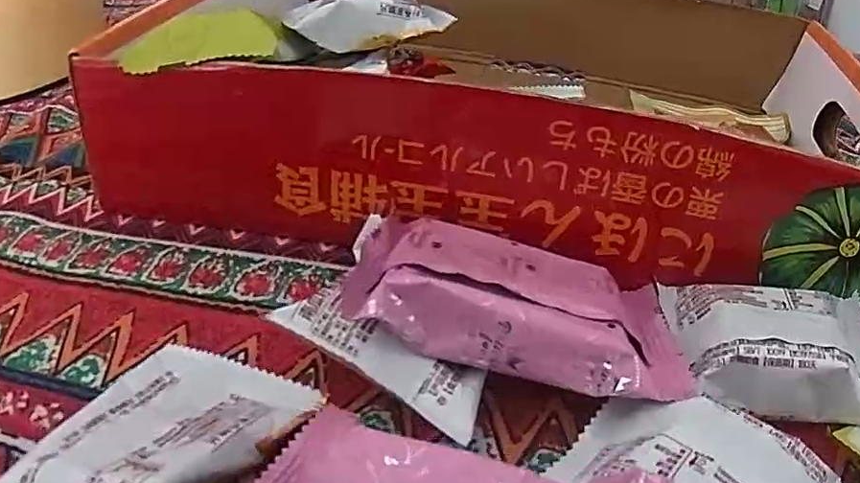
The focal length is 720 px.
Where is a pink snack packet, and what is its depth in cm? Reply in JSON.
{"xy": [466, 294], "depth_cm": 17.9}
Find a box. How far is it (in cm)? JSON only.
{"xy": [285, 151], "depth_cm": 23.3}
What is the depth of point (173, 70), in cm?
21.8
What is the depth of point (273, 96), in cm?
21.9
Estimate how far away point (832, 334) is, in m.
0.192
